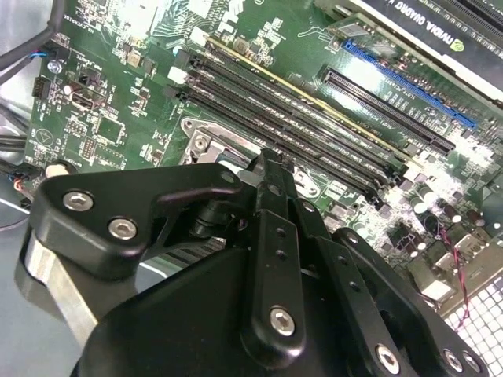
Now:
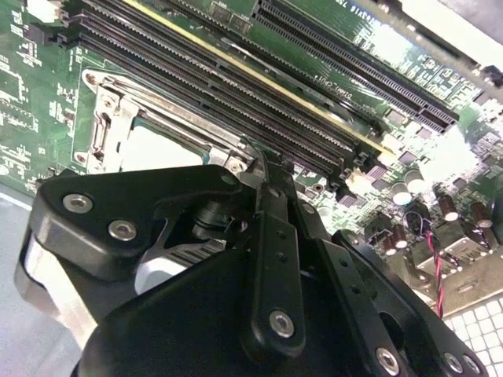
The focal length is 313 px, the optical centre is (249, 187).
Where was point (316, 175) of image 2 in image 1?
[355, 195]
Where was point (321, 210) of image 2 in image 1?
[357, 224]
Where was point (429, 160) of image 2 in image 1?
[435, 178]
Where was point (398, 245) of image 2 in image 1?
[419, 247]
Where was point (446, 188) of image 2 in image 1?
[448, 199]
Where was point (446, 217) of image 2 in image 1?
[453, 220]
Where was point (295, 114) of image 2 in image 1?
[343, 147]
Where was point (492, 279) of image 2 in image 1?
[493, 262]
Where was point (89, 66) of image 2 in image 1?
[187, 116]
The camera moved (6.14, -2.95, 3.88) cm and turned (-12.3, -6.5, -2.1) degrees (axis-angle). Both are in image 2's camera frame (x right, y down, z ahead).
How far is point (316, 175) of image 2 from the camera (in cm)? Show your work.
Match in image 1: (355, 195)
Lens distortion: small
Corrected for the turn = (355, 195) rotated by (12.3, 6.5, 2.1) degrees = (400, 131)
Shift in x = 400 − 316 = 84 px
Pixels from centre = 400 − 249 = 151 px
Depth = (focal length × move right − pixels from centre × move ahead) / shift = (313 × 6.14 − 151 × 3.88) / 84 = (1921.82 − 585.88) / 84 = 1335.94 / 84 = 15.9 cm
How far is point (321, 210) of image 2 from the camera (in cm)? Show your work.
Match in image 1: (357, 224)
Lens distortion: small
Corrected for the turn = (357, 224) rotated by (12.3, 6.5, 2.1) degrees = (398, 161)
Shift in x = 398 − 321 = 77 px
Pixels from centre = 398 − 249 = 149 px
Depth = (focal length × move right − pixels from centre × move ahead) / shift = (313 × 6.14 − 149 × 3.88) / 77 = (1921.82 − 578.12) / 77 = 1343.7 / 77 = 17.5 cm
